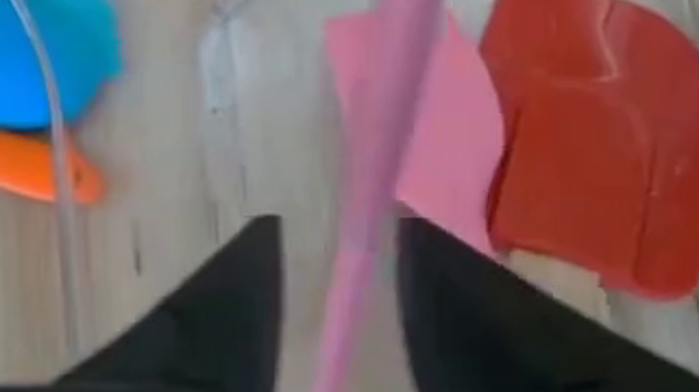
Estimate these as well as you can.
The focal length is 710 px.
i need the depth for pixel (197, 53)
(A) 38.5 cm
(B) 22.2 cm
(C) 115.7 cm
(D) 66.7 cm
B
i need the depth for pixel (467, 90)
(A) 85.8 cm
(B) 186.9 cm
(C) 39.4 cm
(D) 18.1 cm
D
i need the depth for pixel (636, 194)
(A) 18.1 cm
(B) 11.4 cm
A
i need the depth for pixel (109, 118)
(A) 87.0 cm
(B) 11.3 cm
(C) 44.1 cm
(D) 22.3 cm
D
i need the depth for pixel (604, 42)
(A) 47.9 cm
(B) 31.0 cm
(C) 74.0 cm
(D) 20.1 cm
D
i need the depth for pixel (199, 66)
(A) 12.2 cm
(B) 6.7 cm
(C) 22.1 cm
C
